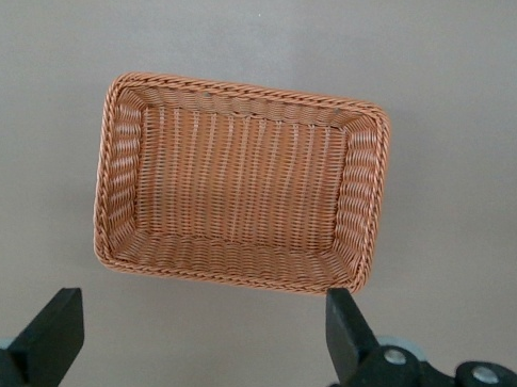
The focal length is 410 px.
### Any idea how wide the brown wicker basket is? A rough figure will do. Don't use digits.
Twenty-four centimetres.

### So how far away from us is the brown wicker basket in this picture? A rough figure will do. Don't use digits.
Fifty-six centimetres.

### Longest side of the brown wicker basket — how long? A rough figure will do. Don't use digits.
Thirty-four centimetres.

